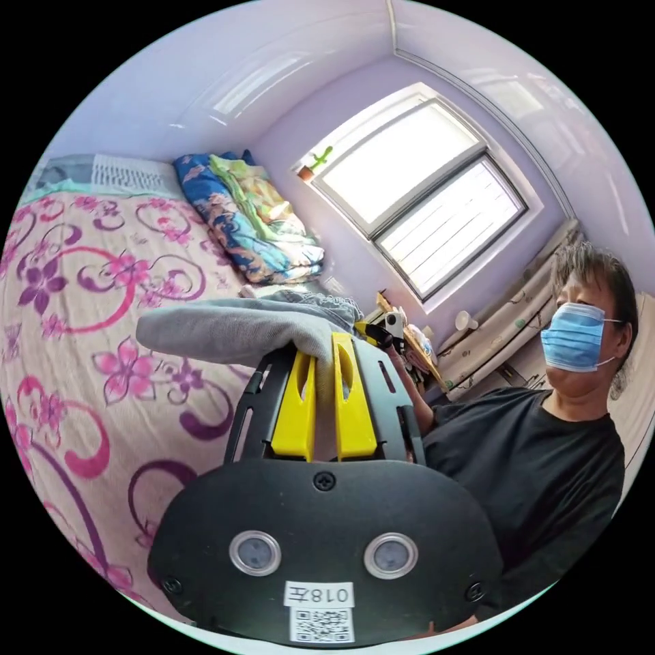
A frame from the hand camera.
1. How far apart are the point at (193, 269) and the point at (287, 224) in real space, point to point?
about 617 millimetres
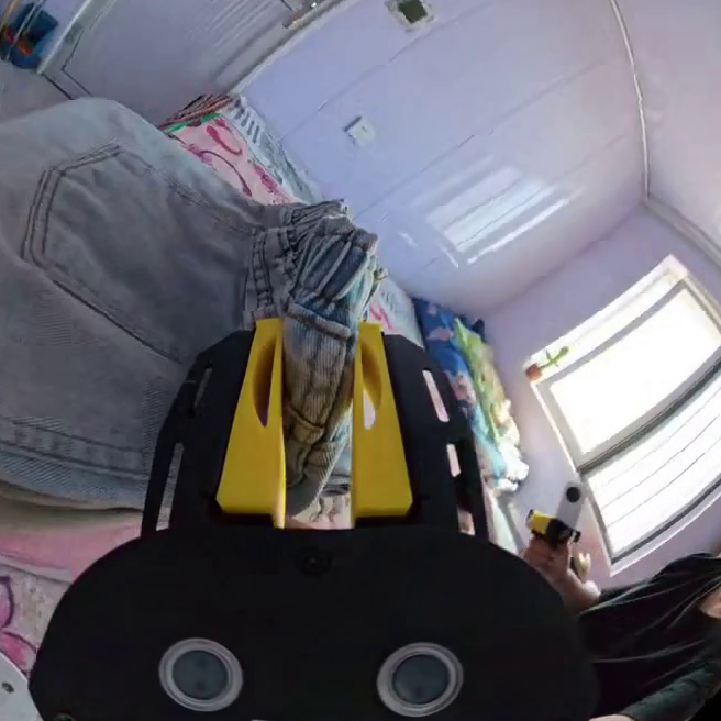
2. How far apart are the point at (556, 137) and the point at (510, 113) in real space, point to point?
about 355 millimetres
